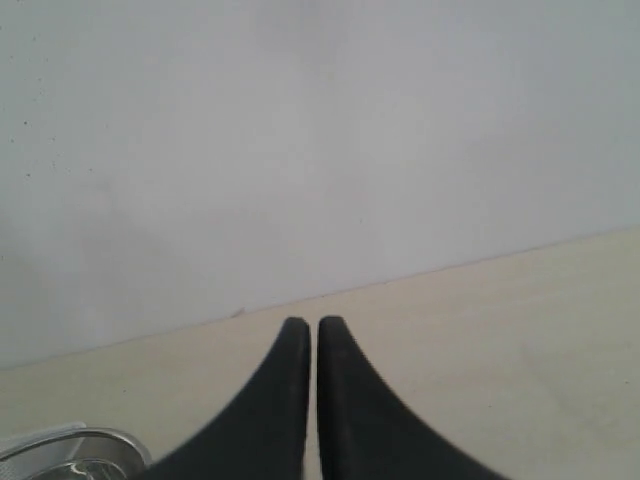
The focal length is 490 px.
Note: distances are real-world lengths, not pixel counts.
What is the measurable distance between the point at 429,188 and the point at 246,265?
27.9 cm

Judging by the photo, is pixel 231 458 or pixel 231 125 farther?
pixel 231 125

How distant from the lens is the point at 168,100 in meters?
0.627

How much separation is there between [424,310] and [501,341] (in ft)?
0.385

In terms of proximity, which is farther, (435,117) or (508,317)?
(435,117)

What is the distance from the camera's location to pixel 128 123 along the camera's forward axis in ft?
2.102

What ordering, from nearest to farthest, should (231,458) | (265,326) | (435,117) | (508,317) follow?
1. (231,458)
2. (508,317)
3. (435,117)
4. (265,326)

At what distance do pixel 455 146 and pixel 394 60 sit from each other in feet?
0.441

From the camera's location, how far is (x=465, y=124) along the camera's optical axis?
2.044ft

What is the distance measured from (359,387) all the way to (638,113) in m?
0.675

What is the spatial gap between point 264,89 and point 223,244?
0.738 ft

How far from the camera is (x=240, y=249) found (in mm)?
701

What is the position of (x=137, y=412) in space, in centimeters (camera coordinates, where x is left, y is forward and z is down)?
(21.2, 58.0, 22.5)

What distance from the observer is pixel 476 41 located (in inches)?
23.07

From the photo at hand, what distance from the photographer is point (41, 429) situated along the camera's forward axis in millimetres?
593

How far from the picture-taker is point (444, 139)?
2.070 ft

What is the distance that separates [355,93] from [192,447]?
1.911ft

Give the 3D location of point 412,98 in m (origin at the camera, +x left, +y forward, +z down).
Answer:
(-0.116, 0.613, -0.150)

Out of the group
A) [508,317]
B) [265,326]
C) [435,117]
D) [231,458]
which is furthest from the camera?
[265,326]

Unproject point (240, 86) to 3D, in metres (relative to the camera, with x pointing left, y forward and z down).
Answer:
(0.098, 0.616, -0.166)

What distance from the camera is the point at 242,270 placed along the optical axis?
71.4cm

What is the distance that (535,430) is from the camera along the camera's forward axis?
394mm
